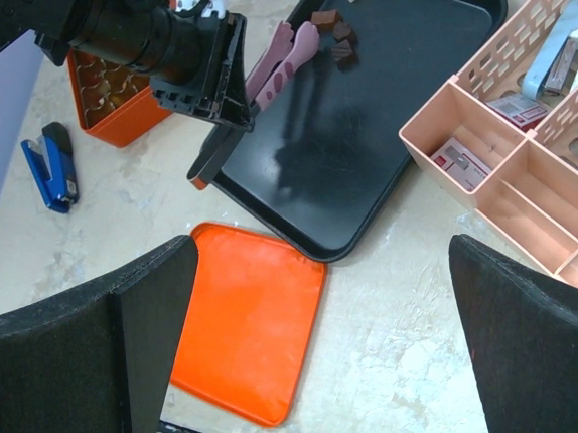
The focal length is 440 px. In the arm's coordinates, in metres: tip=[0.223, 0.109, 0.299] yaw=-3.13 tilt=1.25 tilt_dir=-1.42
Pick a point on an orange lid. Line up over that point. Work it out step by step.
Orange lid: pixel (260, 282)
Where the gripper would land: (448, 306)
Error right in the picture: about -0.202 m
Error up in the picture: about 0.031 m
Picture right, in the arm's axes = (cos(yaw), sin(yaw)) = (cos(-3.13), sin(-3.13)) = (-1.000, -0.012)
Picture up, in the arm's axes = (-sin(yaw), cos(yaw)) = (0.012, -1.000)
Move = error right * picture right + error up * picture up = -0.202 * (-1.000, -0.012) + 0.031 * (0.012, -1.000) = (0.202, -0.029) m
Target = tip + move = (0.223, 0.109) + (0.202, -0.029) = (0.425, 0.080) m
Length of the move = sqrt(0.202^2 + (-0.029)^2) = 0.204 m
Lined up already (within 0.02 m)? 0.204 >= 0.02, so no
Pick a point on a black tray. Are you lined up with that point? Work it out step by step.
Black tray: pixel (310, 171)
Where the gripper would land: (448, 306)
Error right in the picture: about -0.141 m
Error up in the picture: about 0.155 m
Picture right, in the arm's axes = (cos(yaw), sin(yaw)) = (cos(-3.13), sin(-3.13)) = (-1.000, -0.012)
Picture up, in the arm's axes = (-sin(yaw), cos(yaw)) = (0.012, -1.000)
Move = error right * picture right + error up * picture up = -0.141 * (-1.000, -0.012) + 0.155 * (0.012, -1.000) = (0.143, -0.153) m
Target = tip + move = (0.223, 0.109) + (0.143, -0.153) = (0.366, -0.044) m
Length of the move = sqrt(0.143^2 + (-0.153)^2) = 0.209 m
Lined up (within 0.02 m)? 0.209 >= 0.02, so no
